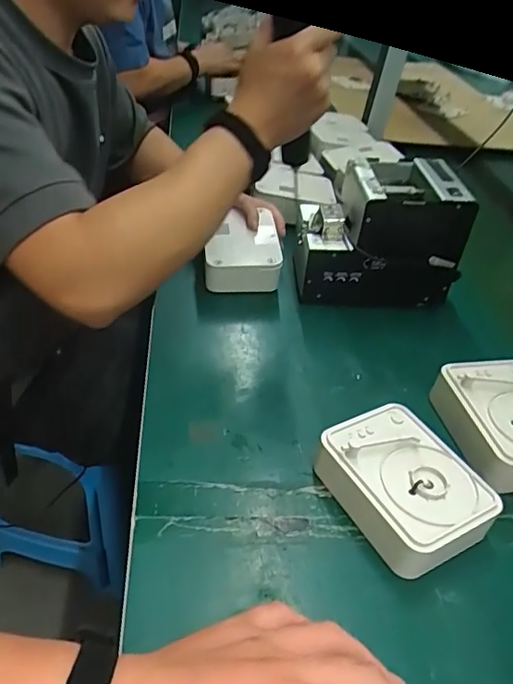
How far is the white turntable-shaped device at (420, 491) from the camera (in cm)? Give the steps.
Edges: (353, 417), (460, 552)
Physical size ≈ 14.5 cm
Size in the image = √((460 - 353)² + (552 - 417)²) = 172 px
Focal length ≈ 520 px
Distance = focal length × physical size / size in the image = 520 × 14.5 / 172 = 43.8 cm
